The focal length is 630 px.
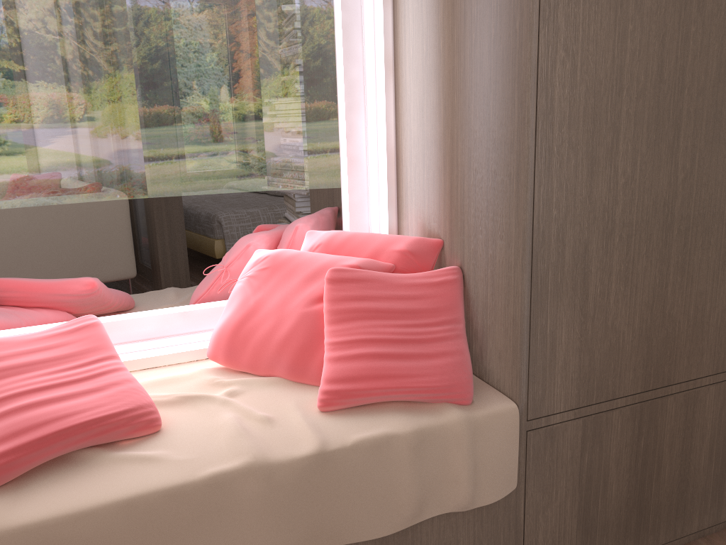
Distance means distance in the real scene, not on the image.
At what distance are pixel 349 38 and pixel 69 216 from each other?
2.95ft

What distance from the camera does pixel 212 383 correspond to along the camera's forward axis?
1.51m

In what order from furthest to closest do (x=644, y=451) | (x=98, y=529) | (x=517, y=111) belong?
1. (x=644, y=451)
2. (x=517, y=111)
3. (x=98, y=529)

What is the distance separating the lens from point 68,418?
1183 millimetres

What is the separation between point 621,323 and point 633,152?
0.39m

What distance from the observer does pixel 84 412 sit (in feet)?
3.95

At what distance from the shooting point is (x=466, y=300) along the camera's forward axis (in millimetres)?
1534

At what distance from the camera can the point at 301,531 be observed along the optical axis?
3.97 feet

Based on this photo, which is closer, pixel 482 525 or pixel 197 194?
pixel 482 525

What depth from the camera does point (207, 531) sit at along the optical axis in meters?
1.14

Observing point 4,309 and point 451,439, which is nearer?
point 451,439

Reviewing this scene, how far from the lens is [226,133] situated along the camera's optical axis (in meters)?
1.72

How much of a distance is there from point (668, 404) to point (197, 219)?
132cm

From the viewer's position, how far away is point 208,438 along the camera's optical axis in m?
1.26

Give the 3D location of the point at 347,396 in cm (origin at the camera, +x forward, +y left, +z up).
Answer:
(134, 3, -26)

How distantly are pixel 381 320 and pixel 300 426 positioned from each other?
1.00 ft

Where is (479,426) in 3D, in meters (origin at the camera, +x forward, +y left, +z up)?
(1.33, -0.25, -0.33)

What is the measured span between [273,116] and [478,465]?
3.51ft

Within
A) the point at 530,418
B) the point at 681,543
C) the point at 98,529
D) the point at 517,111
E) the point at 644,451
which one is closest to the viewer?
the point at 98,529

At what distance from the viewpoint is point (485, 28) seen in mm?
1326

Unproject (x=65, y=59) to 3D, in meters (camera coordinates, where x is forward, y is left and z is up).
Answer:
(1.54, 0.73, 0.52)

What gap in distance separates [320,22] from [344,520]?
1.30 m
